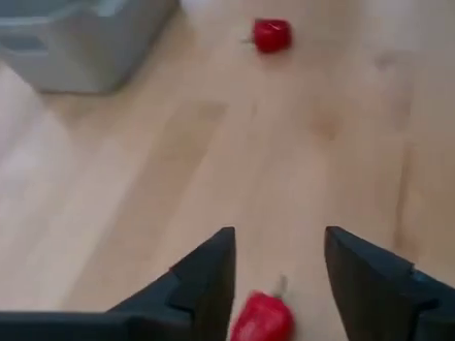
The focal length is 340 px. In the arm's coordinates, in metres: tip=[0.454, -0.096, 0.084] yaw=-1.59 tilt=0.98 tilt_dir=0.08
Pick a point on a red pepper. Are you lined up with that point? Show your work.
Red pepper: at (263, 329)
Spot straight below the gripper: (290, 310)
Offset right in the image ≈ -0.014 m
Offset up in the image ≈ -0.009 m
Image right, in the arm's axes = (cos(yaw), sin(yaw)) = (cos(-1.59), sin(-1.59)) = (-0.019, -1.000)
Image up, in the arm's axes = (-sin(yaw), cos(yaw)) = (1.000, -0.019)
Move = offset right × image right + offset up × image up = -0.014 × (-0.019, -1.000) + (-0.009) × (1.000, -0.019) = (-0.009, 0.014) m
Goal = tip + move = (0.454, -0.096) + (-0.009, 0.014) = (0.445, -0.082) m
Distance to move = √((-0.009)² + 0.014²) = 0.017 m
Lined up (within 0.02 m)? 0.017 < 0.02, so yes
